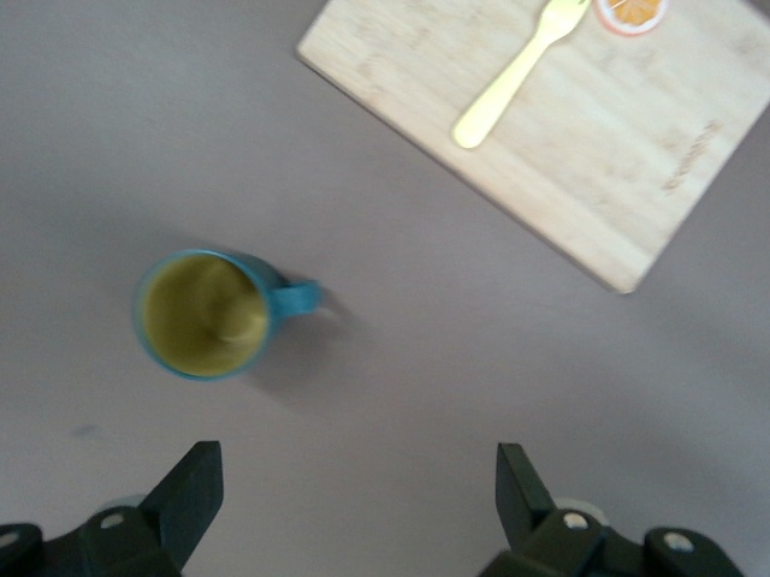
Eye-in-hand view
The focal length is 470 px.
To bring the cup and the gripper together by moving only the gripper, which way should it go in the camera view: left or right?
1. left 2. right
1. left
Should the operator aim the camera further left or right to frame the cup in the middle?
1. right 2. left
2. left
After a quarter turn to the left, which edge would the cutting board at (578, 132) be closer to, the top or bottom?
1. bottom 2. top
2. top
